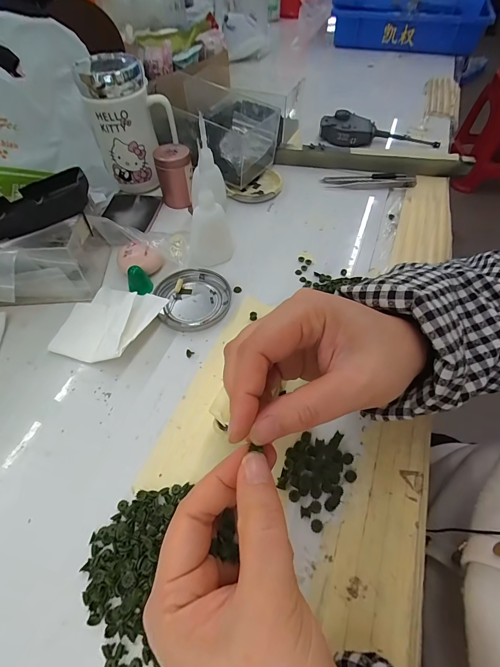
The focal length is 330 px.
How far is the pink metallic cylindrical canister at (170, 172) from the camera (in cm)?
42.4
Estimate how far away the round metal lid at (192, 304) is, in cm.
33.9
